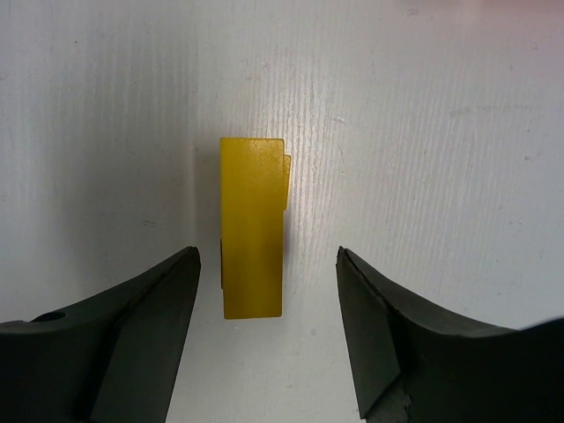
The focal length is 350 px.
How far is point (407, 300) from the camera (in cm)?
8.9
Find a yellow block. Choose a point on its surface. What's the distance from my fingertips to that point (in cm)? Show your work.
Where the fingertips would meet: pixel (267, 255), depth ≈ 14.9 cm
Yellow block: pixel (256, 165), depth ≈ 13.4 cm
Forward = object depth - fingertip depth = 13.4 - 14.9 = -1.5 cm
Right of the fingertips ≈ -0.4 cm
Down from the fingertips ≈ -3.6 cm
Total distance = sqrt(forward^2 + right^2 + down^2) = sqrt((-1.5)^2 + (-0.4)^2 + (-3.6)^2) = 3.9 cm
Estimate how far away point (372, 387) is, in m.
0.092
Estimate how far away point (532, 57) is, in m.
0.212
